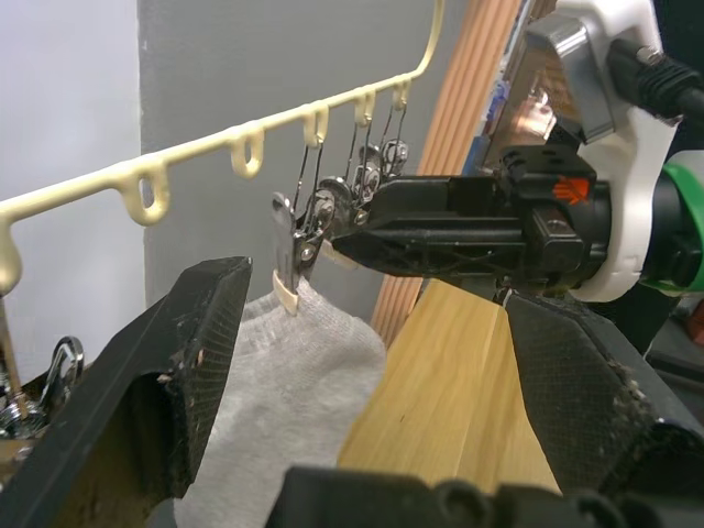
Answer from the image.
camera to the spot at pixel (630, 411) distance pls
Answer in m. Number only.
0.064

Depth to the spot at pixel (537, 316), please. Answer in m. Number only.
0.093

Not the pixel distance, the real one: how far is the spot at pixel (425, 270) from the spot at pixel (630, 411)? Answer in m. Number only.
0.095

Looking at this photo, is the spot at pixel (518, 185) or the spot at pixel (195, 409) farther from where the picture was taken?
spot at pixel (518, 185)

Estimate how far the spot at pixel (195, 409) lies from the spot at pixel (508, 224) in the physical scene. Answer in m. Number only.
0.122

What's the depth of the spot at pixel (425, 270) in this frame? Answer in m. Number only.
0.155

